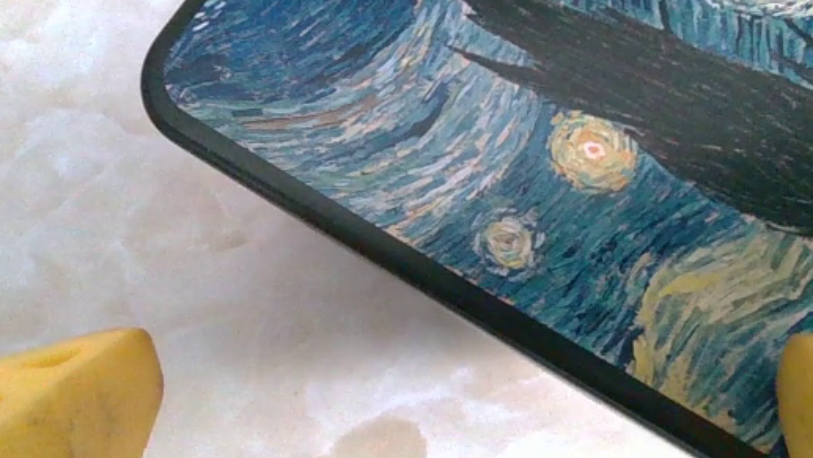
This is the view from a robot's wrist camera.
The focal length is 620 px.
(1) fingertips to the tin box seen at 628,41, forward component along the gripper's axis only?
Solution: Estimated 32 millimetres.
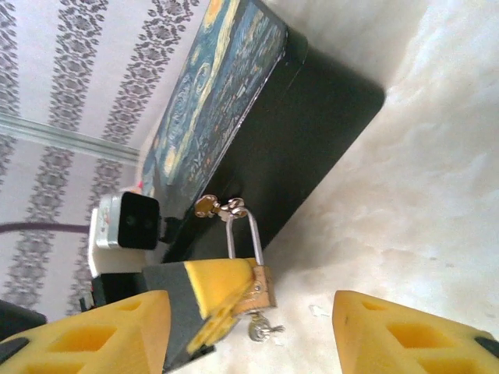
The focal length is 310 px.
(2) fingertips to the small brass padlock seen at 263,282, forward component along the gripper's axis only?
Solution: Estimated 73 millimetres.
